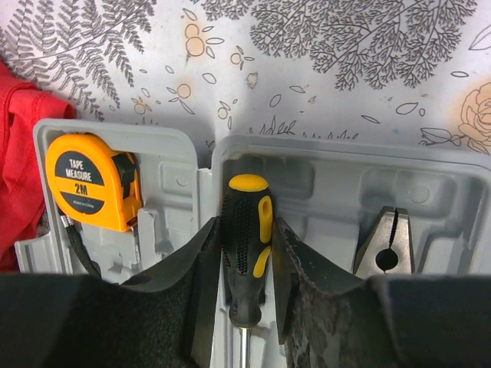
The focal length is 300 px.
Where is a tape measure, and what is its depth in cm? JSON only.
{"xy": [93, 178], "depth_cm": 17.3}
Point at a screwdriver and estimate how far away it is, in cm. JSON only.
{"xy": [246, 216], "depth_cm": 13.5}
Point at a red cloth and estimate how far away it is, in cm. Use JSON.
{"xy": [24, 105], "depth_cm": 19.5}
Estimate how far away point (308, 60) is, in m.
0.139
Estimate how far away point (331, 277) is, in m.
0.076
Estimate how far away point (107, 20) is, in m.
0.173
